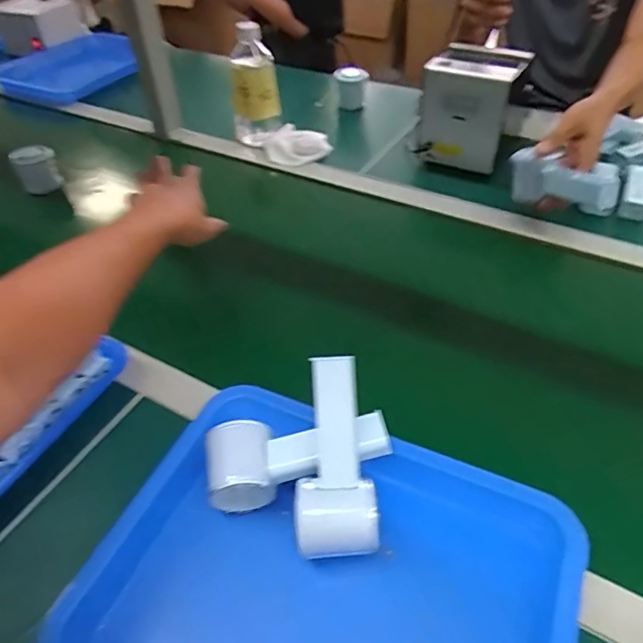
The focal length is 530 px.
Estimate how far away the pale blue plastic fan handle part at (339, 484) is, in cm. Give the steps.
Opposite edges: (326, 357), (338, 557)
Real span ≈ 15.9 cm
Span in pixels = √((338 − 326)² + (557 − 357)²) = 200 px
Depth = focal length × real span / span in pixels = 530 × 15.9 / 200 = 42.1 cm
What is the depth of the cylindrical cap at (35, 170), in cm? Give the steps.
Opposite edges: (28, 145), (43, 195)
Real span ≈ 8.4 cm
Span in pixels = √((43 − 28)² + (195 − 145)²) = 52 px
Depth = focal length × real span / span in pixels = 530 × 8.4 / 52 = 85.6 cm
